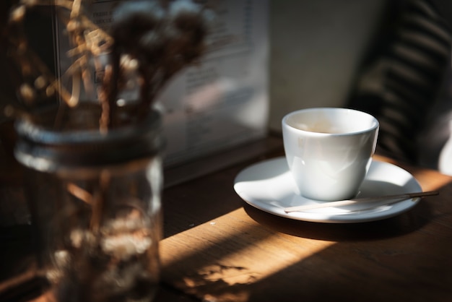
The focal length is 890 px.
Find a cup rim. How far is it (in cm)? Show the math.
Location: (329, 134)
Opposite edges: (281, 121), (379, 123)
Apparent span = √((379 - 281)² + (123 - 121)²) = 98 px
Physical span ≈ 7.7 cm
Distance = focal length · physical span / apparent span = 890 · 7.7 / 98 = 69.9 cm
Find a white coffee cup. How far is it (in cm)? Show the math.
Location: (329, 150)
Opposite edges: (319, 199), (338, 108)
Apparent span = √((338 - 319)² + (199 - 108)²) = 93 px
Physical span ≈ 7.5 cm
Distance = focal length · physical span / apparent span = 890 · 7.5 / 93 = 71.8 cm
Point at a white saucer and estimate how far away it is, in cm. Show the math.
Location: (284, 192)
Opposite edges: (234, 188), (419, 198)
Apparent span = √((419 - 234)² + (198 - 188)²) = 185 px
Physical span ≈ 15.4 cm
Distance = focal length · physical span / apparent span = 890 · 15.4 / 185 = 74.1 cm
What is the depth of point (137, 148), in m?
0.546
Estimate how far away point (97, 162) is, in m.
0.534
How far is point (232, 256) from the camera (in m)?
0.650
